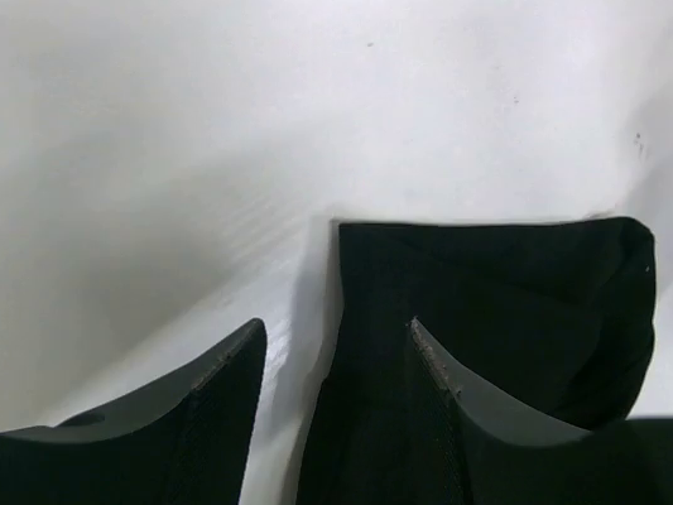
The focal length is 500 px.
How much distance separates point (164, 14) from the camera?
152 millimetres

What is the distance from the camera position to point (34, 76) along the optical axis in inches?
5.23

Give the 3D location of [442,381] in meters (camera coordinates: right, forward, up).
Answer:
(0.021, 0.096, -0.025)

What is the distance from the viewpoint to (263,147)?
0.174 metres

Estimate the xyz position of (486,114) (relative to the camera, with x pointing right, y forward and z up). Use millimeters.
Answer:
(75, 247, 69)

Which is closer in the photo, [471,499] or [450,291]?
[471,499]

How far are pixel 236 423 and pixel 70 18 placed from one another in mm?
116

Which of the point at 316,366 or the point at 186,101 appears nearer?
the point at 186,101

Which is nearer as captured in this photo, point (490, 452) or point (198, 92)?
point (490, 452)

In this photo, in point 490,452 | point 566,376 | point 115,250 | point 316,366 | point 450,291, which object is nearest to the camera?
point 490,452

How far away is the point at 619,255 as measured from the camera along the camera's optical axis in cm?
31.1

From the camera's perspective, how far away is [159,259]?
0.154 meters

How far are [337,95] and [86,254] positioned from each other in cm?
10.6

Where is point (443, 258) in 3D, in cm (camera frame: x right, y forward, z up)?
(5.0, 22.9, -0.3)

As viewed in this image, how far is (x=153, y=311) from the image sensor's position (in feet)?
0.504

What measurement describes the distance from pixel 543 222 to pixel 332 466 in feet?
0.603

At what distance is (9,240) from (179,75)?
0.223ft

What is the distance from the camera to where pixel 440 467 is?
8.7 centimetres

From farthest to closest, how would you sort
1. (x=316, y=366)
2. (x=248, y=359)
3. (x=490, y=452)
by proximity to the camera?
1. (x=316, y=366)
2. (x=248, y=359)
3. (x=490, y=452)

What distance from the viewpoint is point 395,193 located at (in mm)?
212

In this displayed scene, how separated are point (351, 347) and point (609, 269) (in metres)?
0.198

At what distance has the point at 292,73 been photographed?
0.588 ft

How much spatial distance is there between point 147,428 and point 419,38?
7.79 inches
